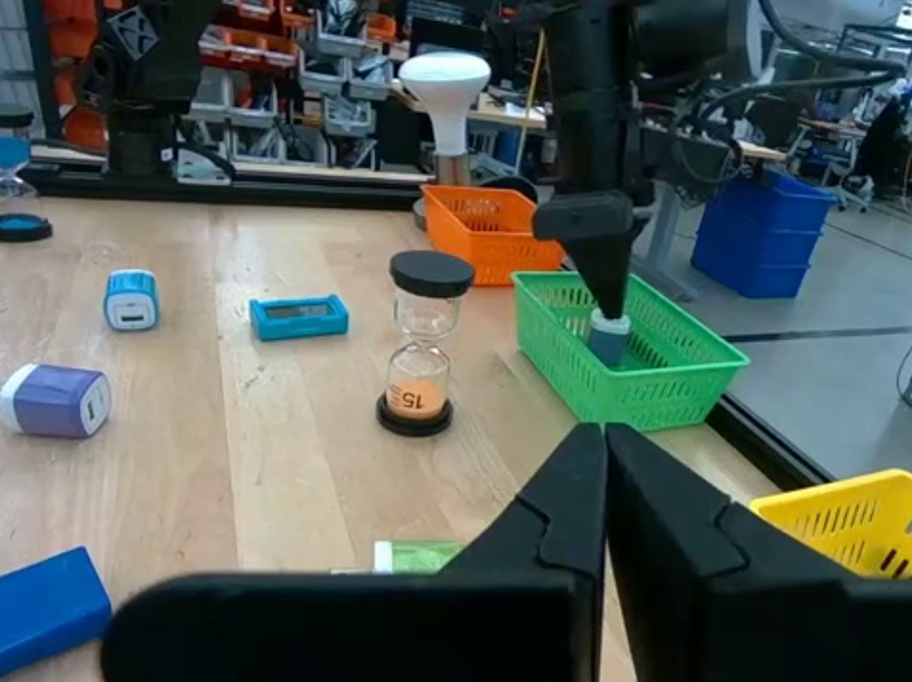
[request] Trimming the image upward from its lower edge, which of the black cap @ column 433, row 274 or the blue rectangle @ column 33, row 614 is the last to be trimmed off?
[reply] the black cap
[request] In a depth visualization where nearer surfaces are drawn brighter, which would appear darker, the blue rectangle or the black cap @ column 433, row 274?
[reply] the black cap
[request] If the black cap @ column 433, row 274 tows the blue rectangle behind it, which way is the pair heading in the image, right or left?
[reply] right
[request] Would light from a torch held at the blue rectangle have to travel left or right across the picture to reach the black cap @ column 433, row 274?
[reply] right
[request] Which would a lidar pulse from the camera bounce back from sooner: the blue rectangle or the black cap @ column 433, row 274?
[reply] the blue rectangle
